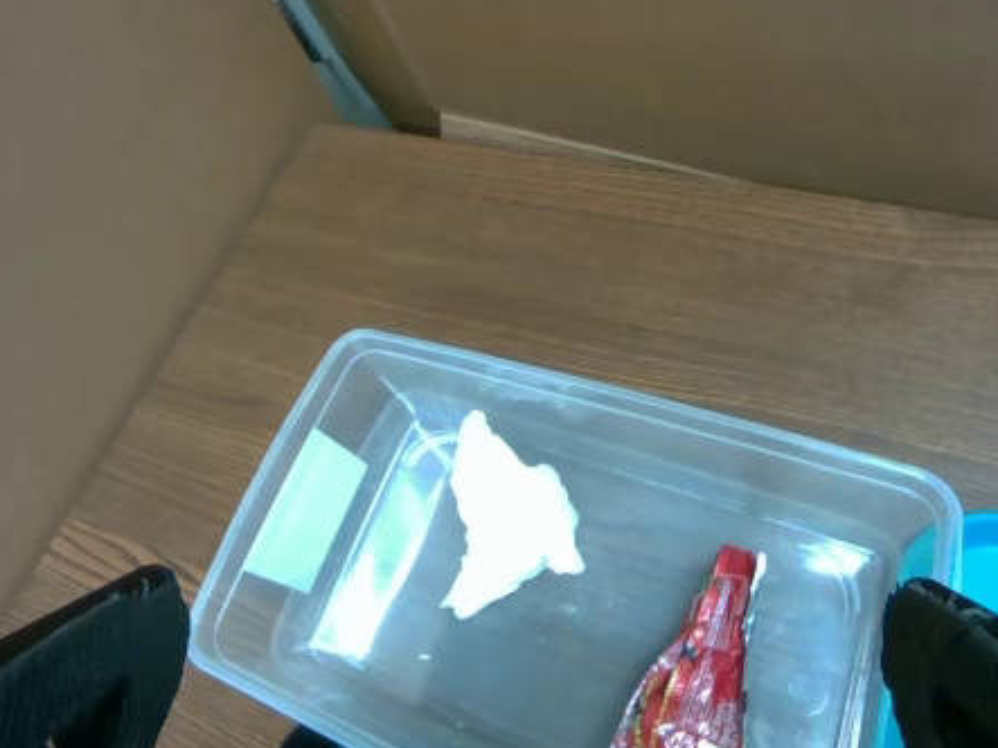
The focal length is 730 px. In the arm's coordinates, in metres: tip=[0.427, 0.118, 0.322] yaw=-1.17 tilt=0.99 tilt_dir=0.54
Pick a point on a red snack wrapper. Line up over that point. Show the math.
Red snack wrapper: pixel (683, 717)
Going straight down, the gripper lands at: (663, 721)
Error right in the picture ≈ 0.009 m
Error up in the picture ≈ 0.001 m
Picture right, in the arm's axes = (cos(yaw), sin(yaw)) = (cos(-1.17), sin(-1.17)) = (0.390, -0.921)
Picture up, in the arm's axes = (-sin(yaw), cos(yaw)) = (0.921, 0.390)
Move = error right · picture right + error up · picture up = 0.009 · (0.390, -0.921) + 0.001 · (0.921, 0.390) = (0.004, -0.008) m
New position = tip + move = (0.427, 0.118) + (0.004, -0.008) = (0.431, 0.110) m
Distance to move = √(0.004² + (-0.008)²) = 0.009 m
Already lined up (within 0.02 m)? 0.009 < 0.02, so yes
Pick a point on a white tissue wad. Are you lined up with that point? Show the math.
White tissue wad: pixel (514, 505)
Going straight down, the gripper lands at: (663, 721)
Error right in the picture ≈ -0.071 m
Error up in the picture ≈ 0.104 m
Picture right, in the arm's axes = (cos(yaw), sin(yaw)) = (cos(-1.17), sin(-1.17)) = (0.390, -0.921)
Picture up, in the arm's axes = (-sin(yaw), cos(yaw)) = (0.921, 0.390)
Move = error right · picture right + error up · picture up = -0.071 · (0.390, -0.921) + 0.104 · (0.921, 0.390) = (0.068, 0.106) m
New position = tip + move = (0.427, 0.118) + (0.068, 0.106) = (0.495, 0.224) m
Distance to move = √(0.068² + 0.106²) = 0.126 m
Lined up (within 0.02 m)? 0.126 ≥ 0.02, so no
